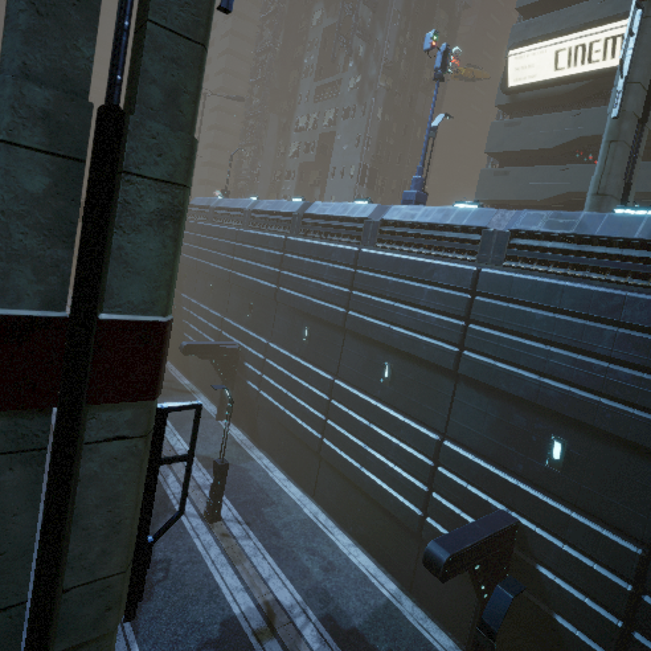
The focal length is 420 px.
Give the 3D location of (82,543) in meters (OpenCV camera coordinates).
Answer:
(-3.16, 2.81, 5.79)

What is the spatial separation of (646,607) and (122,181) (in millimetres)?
14050

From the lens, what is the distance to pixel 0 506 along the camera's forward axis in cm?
509

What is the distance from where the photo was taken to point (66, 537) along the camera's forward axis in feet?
19.2

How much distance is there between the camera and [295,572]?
52.8 ft

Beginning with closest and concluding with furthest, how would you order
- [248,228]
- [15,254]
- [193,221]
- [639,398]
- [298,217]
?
[15,254] < [639,398] < [298,217] < [248,228] < [193,221]

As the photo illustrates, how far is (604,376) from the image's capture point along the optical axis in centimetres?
1111

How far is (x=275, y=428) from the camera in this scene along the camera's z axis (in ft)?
76.7

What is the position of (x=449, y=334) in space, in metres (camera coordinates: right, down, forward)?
(4.29, 0.25, 14.76)

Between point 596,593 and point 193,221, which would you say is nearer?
point 596,593

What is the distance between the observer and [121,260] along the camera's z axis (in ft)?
16.8

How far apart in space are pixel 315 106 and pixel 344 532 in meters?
42.7

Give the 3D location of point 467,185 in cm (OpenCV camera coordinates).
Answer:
(2592, -2560, 7516)

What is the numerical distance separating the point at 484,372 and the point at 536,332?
82.6 inches

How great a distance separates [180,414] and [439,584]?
57.8 ft

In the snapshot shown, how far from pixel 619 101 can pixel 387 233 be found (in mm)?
9035

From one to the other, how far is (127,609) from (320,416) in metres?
13.6

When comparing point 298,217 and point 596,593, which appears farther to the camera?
point 298,217

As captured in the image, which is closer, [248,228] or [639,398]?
[639,398]

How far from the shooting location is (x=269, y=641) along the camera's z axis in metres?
13.3

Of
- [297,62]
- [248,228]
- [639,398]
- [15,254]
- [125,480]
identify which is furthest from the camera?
[297,62]

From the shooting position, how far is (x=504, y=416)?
13408 millimetres

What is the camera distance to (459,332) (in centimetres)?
1444
